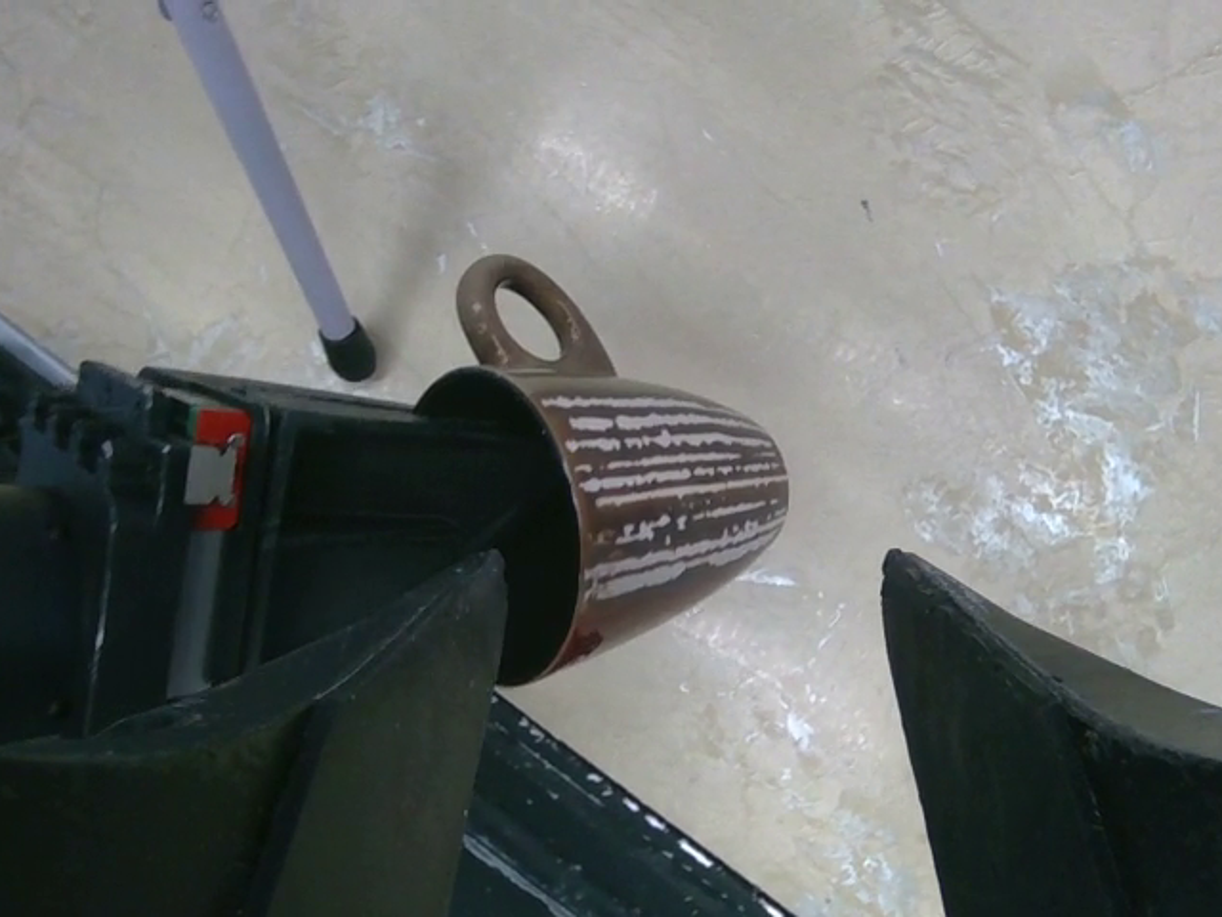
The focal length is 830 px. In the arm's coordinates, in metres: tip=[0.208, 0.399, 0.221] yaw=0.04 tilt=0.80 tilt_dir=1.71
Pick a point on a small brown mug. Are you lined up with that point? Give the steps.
Small brown mug: pixel (661, 516)
Spot straight below the gripper: (712, 573)
Gap right in the picture ≈ -0.009 m
Gap up in the picture ≈ 0.015 m
Picture right, in the arm's axes = (cos(yaw), sin(yaw)) = (cos(0.04), sin(0.04)) = (0.999, 0.040)
Picture up, in the arm's axes = (-sin(yaw), cos(yaw)) = (-0.040, 0.999)
Move = gap right × picture right + gap up × picture up = -0.009 × (0.999, 0.040) + 0.015 × (-0.040, 0.999) = (-0.010, 0.015) m
New position = tip + move = (0.208, 0.399) + (-0.010, 0.015) = (0.198, 0.414) m
Distance to move = √((-0.010)² + 0.015²) = 0.018 m
Lined up (within 0.02 m)? 0.018 < 0.02, so yes
